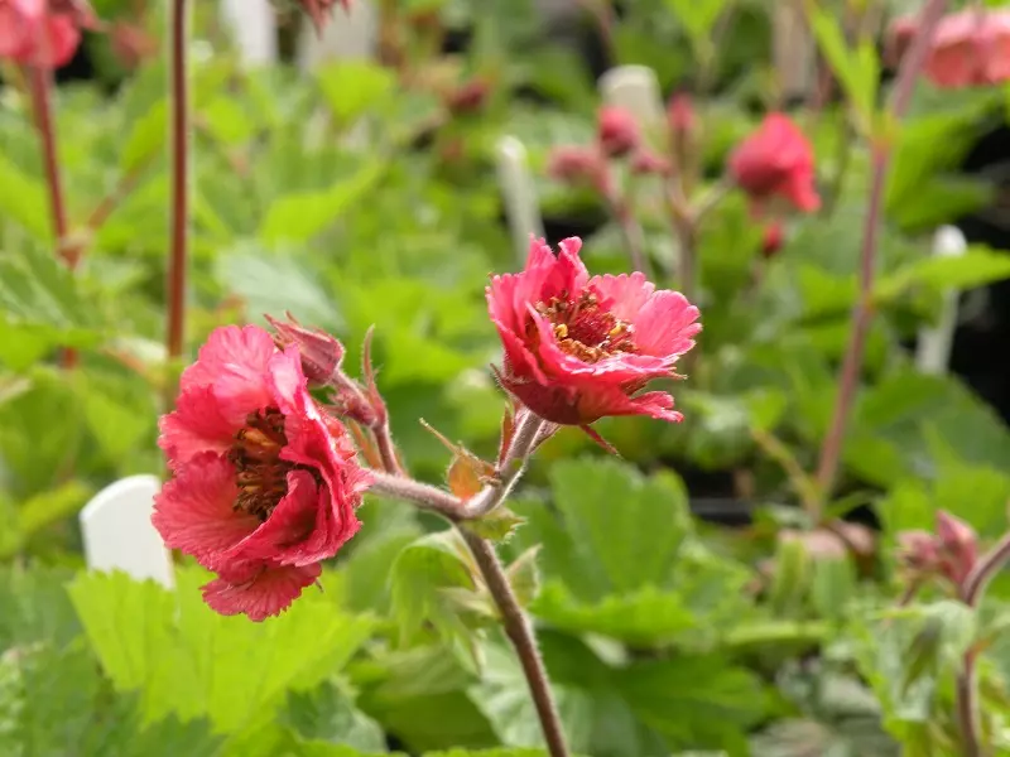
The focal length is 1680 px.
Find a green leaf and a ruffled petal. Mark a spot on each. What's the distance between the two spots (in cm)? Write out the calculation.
Green leaf: at (208, 647), depth ≈ 30.2 cm
Ruffled petal: at (260, 592), depth ≈ 22.9 cm
Gap in the image plane ≈ 2.8 cm
Depth gap = 30.2 − 22.9 = 7.3 cm
Straight-line distance = √(gap in the image plane² + depth gap²) = √(2.8² + 7.3²) = 7.8 cm
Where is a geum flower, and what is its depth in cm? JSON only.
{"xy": [254, 475], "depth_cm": 24.0}
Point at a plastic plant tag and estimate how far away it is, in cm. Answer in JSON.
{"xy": [948, 311], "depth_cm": 53.5}
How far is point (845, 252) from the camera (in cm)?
57.5
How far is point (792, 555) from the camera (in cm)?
41.5
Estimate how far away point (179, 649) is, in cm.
30.3
